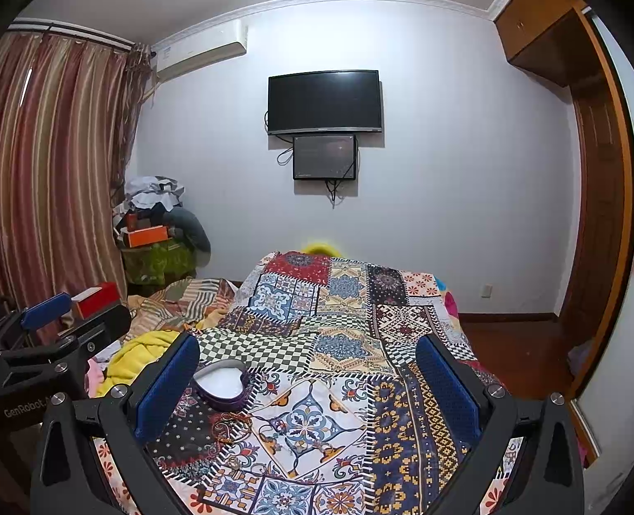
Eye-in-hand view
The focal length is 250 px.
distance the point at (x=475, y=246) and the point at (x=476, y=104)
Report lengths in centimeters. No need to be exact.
It's about 99 centimeters.

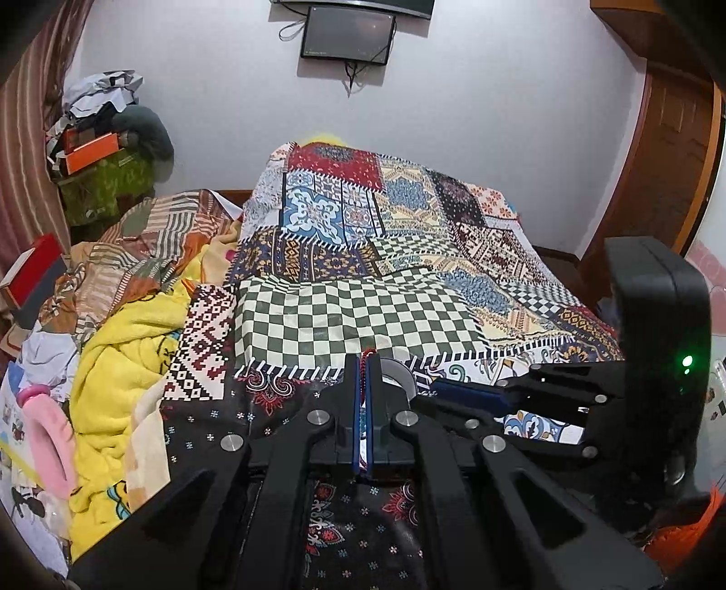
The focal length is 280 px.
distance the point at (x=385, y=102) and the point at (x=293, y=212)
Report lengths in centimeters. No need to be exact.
It's about 105 centimeters.

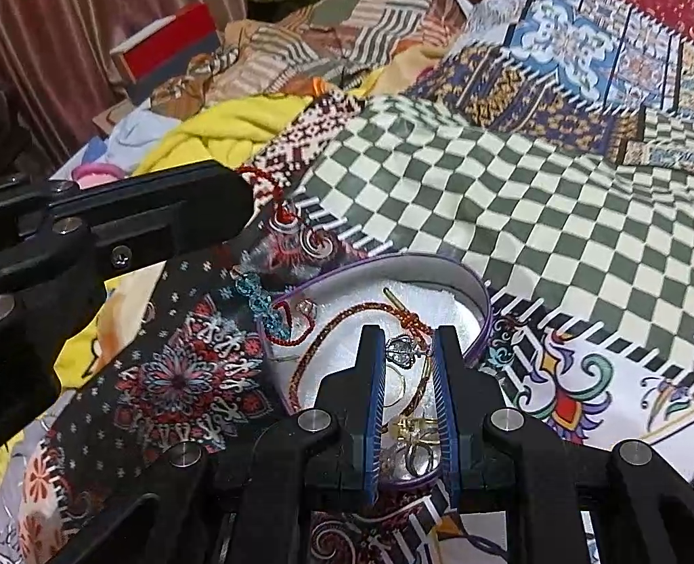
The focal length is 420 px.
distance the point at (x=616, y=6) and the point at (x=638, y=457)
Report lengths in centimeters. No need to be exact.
It's about 56 centimeters.

